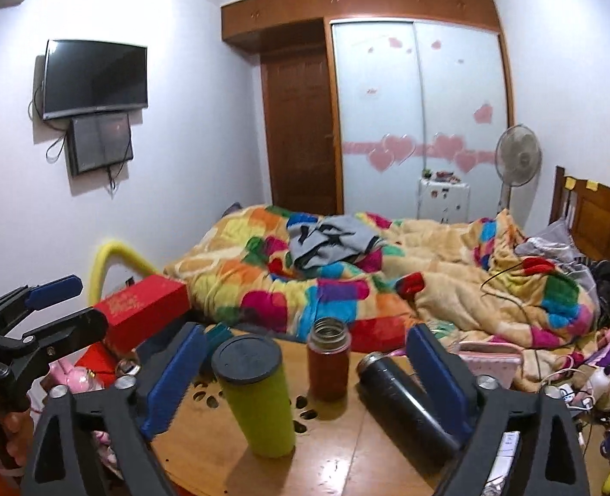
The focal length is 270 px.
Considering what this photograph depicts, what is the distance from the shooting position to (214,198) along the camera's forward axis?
7.273 feet

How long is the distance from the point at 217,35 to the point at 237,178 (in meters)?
1.520

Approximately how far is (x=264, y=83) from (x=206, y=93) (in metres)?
1.008

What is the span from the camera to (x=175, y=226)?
5.789 ft

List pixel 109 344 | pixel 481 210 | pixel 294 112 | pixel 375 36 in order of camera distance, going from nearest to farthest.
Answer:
1. pixel 109 344
2. pixel 375 36
3. pixel 481 210
4. pixel 294 112

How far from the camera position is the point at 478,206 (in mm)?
1955

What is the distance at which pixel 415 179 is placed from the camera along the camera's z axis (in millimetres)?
2087

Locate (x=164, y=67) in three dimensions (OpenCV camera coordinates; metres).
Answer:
(-0.991, -1.287, 1.373)

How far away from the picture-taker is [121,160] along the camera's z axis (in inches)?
45.83

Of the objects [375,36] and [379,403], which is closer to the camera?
[379,403]

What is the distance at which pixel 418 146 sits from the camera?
1.965 m

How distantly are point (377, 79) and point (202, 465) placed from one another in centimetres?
243.6

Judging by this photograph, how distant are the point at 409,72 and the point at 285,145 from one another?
1631 millimetres

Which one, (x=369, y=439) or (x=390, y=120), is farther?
(x=390, y=120)

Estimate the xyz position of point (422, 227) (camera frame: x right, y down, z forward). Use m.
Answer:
(0.564, -0.103, 1.188)

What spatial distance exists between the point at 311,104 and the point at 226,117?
0.962 metres

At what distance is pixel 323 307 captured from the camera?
2.207ft

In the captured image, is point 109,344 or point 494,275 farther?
point 494,275

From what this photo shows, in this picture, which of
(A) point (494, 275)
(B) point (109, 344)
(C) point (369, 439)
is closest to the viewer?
(C) point (369, 439)

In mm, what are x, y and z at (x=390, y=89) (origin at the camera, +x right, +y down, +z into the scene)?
(701, -1313, 1842)

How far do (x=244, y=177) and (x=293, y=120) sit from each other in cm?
85.8

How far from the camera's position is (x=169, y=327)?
0.722 metres

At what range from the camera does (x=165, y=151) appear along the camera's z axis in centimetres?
158.3
